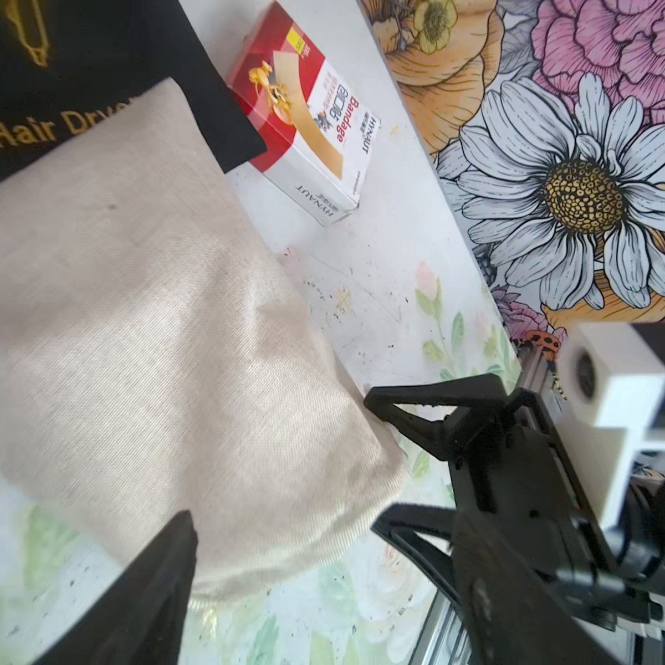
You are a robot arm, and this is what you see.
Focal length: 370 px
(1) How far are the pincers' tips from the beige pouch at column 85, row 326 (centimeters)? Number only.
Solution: 13.0
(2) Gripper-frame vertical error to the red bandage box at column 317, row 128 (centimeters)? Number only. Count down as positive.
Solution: -8.2
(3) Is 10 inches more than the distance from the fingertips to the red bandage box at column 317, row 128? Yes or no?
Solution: no
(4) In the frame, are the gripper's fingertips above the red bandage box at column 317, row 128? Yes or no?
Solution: no
